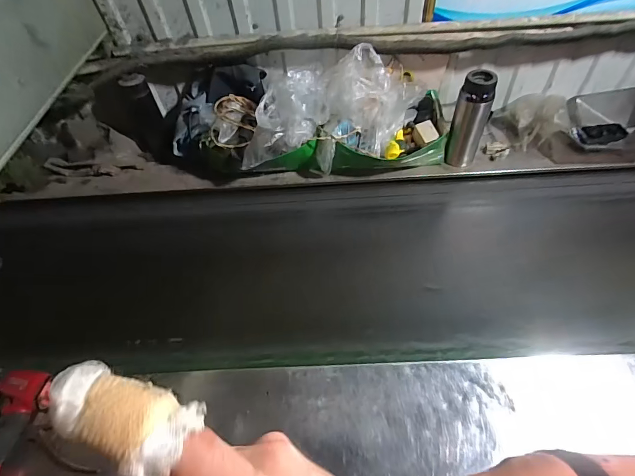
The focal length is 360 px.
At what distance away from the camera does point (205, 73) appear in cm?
90.2

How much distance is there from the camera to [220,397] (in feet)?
1.964

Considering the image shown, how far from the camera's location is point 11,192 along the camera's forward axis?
96.6 centimetres

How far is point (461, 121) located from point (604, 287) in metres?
0.640

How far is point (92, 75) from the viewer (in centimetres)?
88.1

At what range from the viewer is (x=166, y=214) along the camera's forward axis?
0.990 m

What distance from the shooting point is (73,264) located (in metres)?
0.920

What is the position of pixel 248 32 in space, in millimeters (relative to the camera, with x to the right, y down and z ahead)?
(-160, -477, 832)

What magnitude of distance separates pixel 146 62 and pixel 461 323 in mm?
899

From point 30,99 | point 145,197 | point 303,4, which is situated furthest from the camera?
point 145,197

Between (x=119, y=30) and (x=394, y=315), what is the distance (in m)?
0.886

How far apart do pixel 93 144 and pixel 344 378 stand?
1003mm

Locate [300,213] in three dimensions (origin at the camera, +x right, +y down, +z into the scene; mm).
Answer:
(-52, -75, 1095)

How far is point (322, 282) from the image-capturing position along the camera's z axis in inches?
32.24

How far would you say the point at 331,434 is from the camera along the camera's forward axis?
0.582 m

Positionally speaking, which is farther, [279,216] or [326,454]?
[279,216]

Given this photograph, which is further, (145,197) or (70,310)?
(145,197)

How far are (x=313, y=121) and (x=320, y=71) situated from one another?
0.151 meters

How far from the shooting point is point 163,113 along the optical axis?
3.239ft

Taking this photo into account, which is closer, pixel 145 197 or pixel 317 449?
pixel 317 449

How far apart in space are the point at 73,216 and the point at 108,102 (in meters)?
0.318

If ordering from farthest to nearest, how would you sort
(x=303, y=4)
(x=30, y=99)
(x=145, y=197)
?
(x=145, y=197) > (x=303, y=4) > (x=30, y=99)

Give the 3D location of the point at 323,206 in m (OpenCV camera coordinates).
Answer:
(0.017, -0.098, 1.099)
